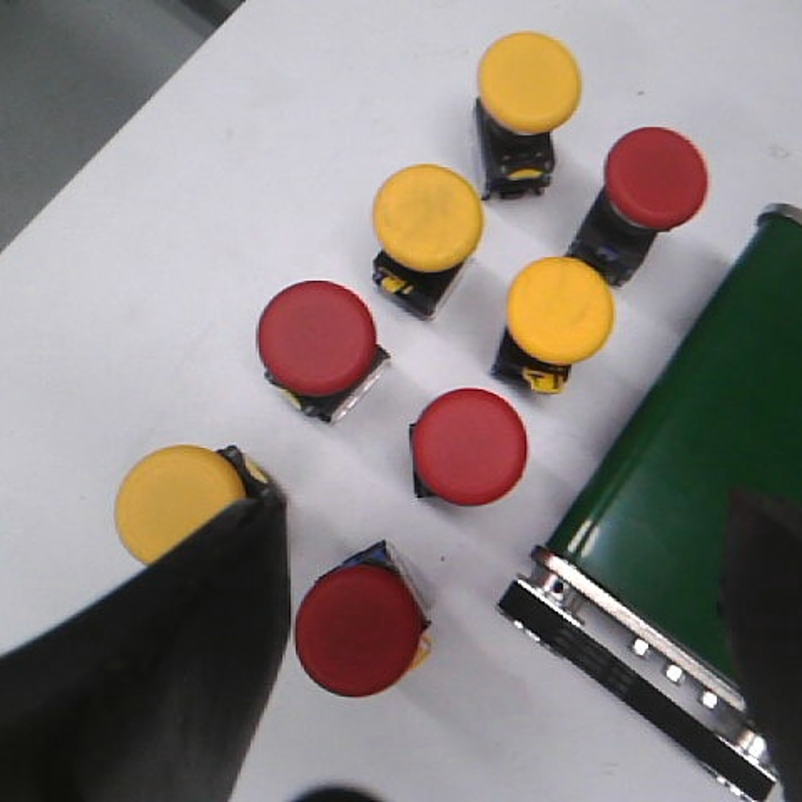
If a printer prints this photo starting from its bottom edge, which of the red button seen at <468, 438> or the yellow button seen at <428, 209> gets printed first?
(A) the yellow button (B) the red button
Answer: (B) the red button
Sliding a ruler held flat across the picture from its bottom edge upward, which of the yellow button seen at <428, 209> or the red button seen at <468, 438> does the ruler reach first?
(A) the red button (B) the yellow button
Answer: (A) the red button
